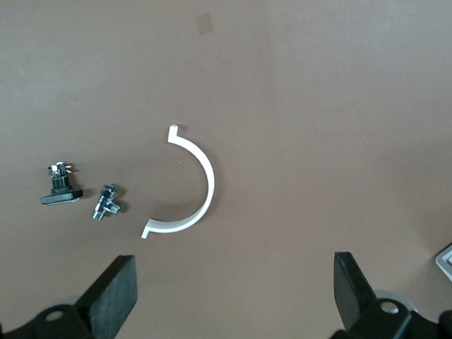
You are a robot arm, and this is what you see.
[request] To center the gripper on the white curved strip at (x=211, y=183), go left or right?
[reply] left
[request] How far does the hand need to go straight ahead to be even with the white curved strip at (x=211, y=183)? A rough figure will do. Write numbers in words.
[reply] thirty-nine centimetres
